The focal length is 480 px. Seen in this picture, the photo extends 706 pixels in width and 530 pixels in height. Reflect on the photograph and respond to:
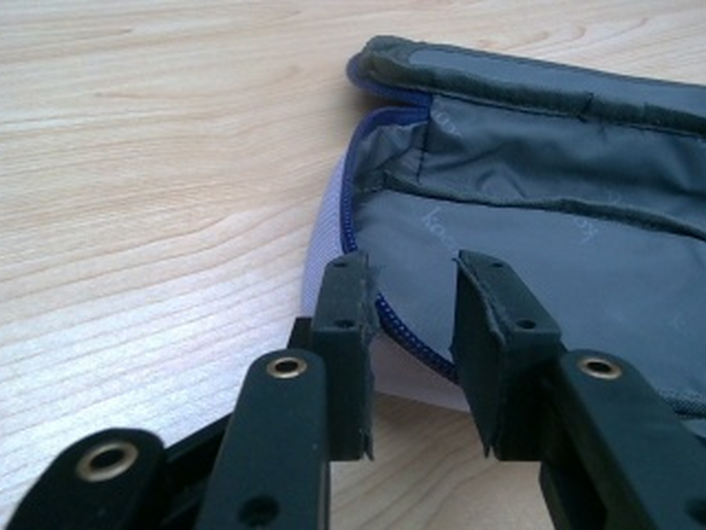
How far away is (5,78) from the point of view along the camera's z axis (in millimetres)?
227

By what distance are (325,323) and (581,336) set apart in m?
0.13

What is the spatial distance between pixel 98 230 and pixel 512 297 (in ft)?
0.51

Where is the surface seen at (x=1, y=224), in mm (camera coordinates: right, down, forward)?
(-127, -15, 175)

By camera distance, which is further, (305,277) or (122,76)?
(122,76)

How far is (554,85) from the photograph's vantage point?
0.20 metres

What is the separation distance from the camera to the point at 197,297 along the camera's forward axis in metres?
0.17

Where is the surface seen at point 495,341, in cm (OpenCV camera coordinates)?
(2.3, 1.2, 7.7)

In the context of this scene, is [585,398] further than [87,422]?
No

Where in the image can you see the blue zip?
(407, 332)

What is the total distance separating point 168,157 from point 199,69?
7.0cm

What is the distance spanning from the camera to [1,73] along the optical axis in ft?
0.75

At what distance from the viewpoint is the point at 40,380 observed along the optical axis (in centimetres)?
14.2

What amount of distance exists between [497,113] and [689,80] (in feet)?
0.60

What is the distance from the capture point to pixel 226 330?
0.519 feet

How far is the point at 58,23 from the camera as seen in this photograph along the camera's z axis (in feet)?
0.86

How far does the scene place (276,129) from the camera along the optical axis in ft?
0.74

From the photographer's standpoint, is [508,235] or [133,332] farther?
[508,235]
